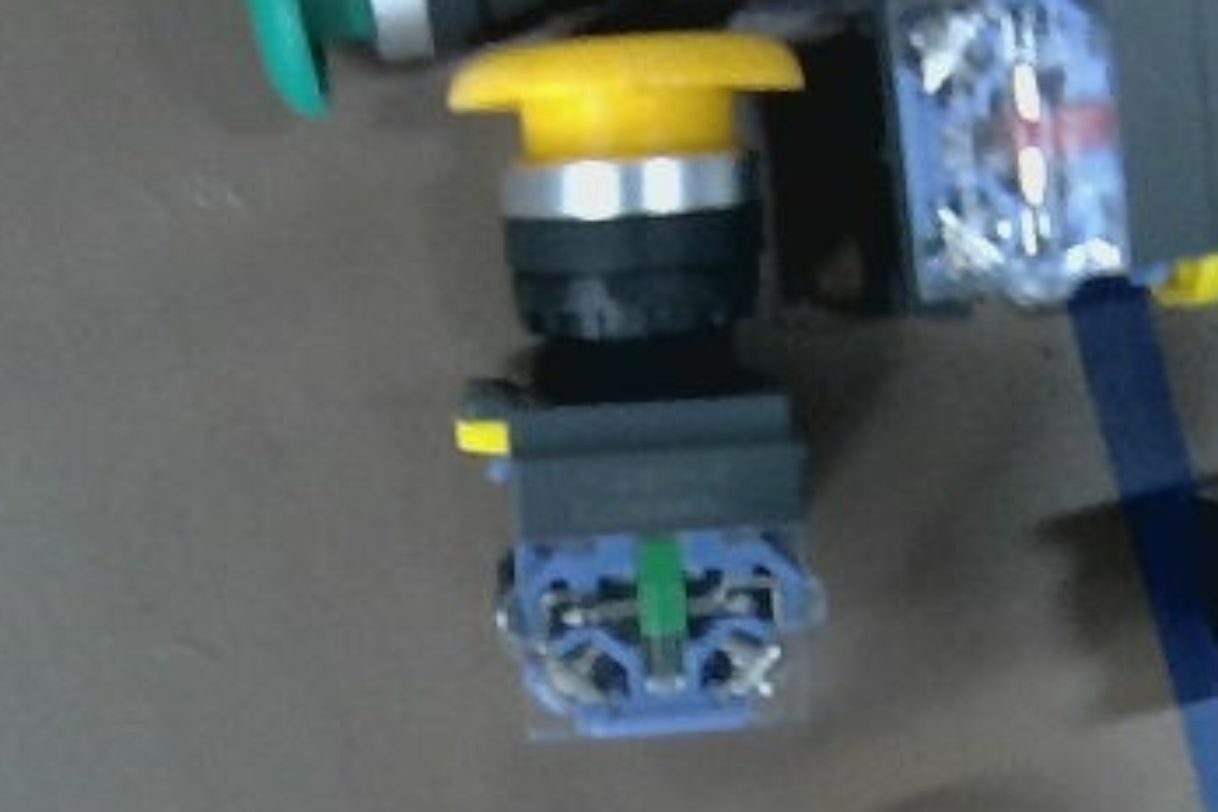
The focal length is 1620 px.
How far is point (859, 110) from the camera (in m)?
0.187
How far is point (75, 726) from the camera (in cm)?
20.9
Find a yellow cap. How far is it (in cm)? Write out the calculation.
Pixel: (645, 92)
Edge pixels: (622, 35), (628, 154)
Span in the image = √((628 − 622)² + (154 − 35)²) = 119 px
Actual span ≈ 1.2 cm
Distance = focal length × actual span / span in the image = 1620 × 1.2 / 119 = 16.3 cm
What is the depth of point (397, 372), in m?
0.203
